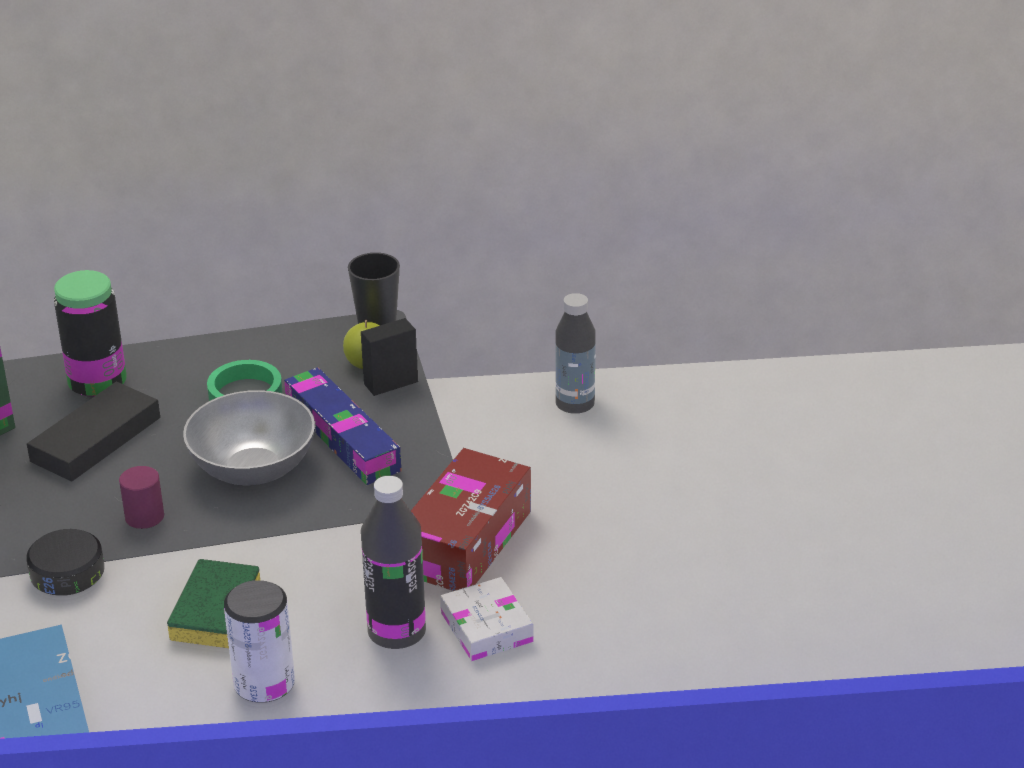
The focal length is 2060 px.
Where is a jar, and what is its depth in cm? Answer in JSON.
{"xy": [89, 332], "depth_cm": 259.7}
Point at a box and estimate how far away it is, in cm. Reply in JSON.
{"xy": [471, 517], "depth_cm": 234.6}
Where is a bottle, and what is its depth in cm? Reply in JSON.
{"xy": [393, 569], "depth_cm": 220.3}
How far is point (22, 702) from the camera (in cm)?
219.5
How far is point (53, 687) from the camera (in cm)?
221.3
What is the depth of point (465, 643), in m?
2.255
